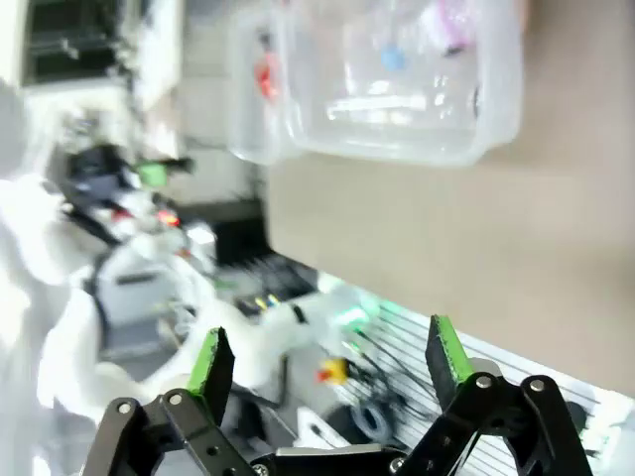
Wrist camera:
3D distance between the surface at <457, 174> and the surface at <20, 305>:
15 feet
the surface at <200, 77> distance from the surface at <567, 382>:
9 feet
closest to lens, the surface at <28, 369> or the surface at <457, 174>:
The surface at <457, 174>
